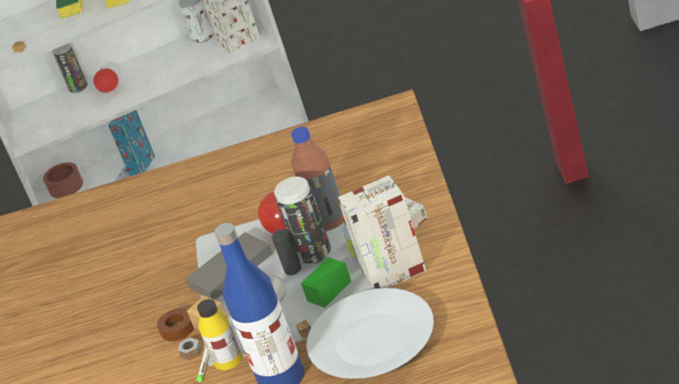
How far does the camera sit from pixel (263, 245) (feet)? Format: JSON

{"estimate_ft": 9.5}

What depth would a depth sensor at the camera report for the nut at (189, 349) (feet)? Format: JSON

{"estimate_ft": 9.0}

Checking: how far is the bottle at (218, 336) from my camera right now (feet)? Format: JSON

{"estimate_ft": 8.7}

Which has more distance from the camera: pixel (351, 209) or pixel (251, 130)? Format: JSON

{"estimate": "pixel (251, 130)"}

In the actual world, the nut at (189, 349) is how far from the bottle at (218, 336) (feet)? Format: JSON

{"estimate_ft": 0.3}

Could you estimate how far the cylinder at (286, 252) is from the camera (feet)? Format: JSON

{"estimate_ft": 9.2}

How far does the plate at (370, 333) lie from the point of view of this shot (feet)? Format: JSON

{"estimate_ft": 8.7}

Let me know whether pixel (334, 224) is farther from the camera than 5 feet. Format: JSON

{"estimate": true}

